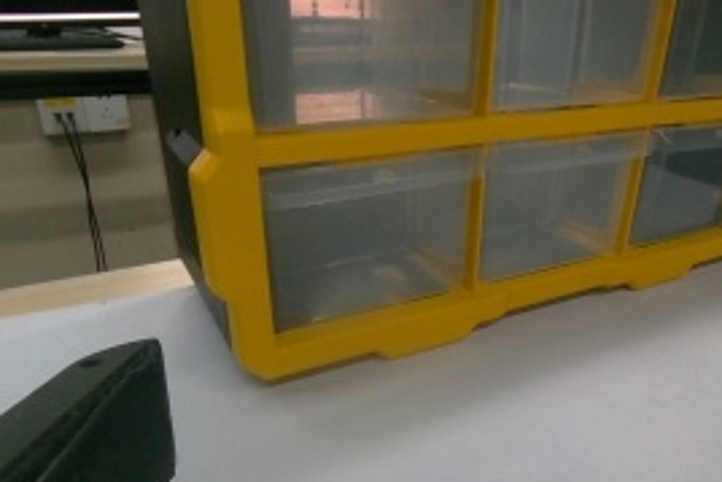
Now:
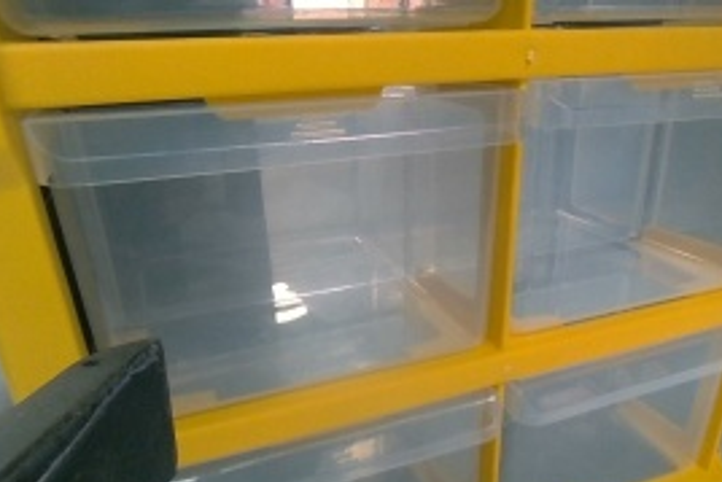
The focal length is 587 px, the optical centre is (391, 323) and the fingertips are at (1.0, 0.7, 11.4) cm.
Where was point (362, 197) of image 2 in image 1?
out of view
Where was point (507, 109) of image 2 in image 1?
out of view
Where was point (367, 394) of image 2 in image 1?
[398, 133]
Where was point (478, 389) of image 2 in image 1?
[469, 144]
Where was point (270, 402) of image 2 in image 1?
[335, 130]
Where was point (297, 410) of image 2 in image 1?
[353, 137]
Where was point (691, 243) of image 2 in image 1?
[604, 84]
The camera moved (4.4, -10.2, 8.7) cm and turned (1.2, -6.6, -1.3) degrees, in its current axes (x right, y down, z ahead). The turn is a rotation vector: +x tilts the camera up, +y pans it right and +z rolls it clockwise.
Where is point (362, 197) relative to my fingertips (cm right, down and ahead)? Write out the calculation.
Match in image 1: out of view, so can't triangulate
Depth ≈ 15.7 cm
Right of the camera = (x − centre x) × depth ÷ focal length = (362 − 391) × 15.7 ÷ 587 = -0.8 cm
Down from the camera = (y − centre y) × depth ÷ focal length = (197 − 323) × 15.7 ÷ 587 = -3.4 cm
From the fingertips = (right, down, depth) − fingertips = (-0.8, -3.4, 15.7) − (1.0, 0.7, 11.4) = (-1.8, -4.1, 4.3) cm
Between the fingers? no
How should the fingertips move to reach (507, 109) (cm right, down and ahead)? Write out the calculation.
Match in image 1: out of view, so can't triangulate
Depth ≈ 15.3 cm
Right of the camera = (x − centre x) × depth ÷ focal length = (507 − 391) × 15.3 ÷ 587 = 3.0 cm
Down from the camera = (y − centre y) × depth ÷ focal length = (109 − 323) × 15.3 ÷ 587 = -5.6 cm
From the fingertips = (right, down, depth) − fingertips = (3.0, -5.6, 15.3) − (1.0, 0.7, 11.4) = (2.0, -6.3, 3.9) cm
Between the fingers? no
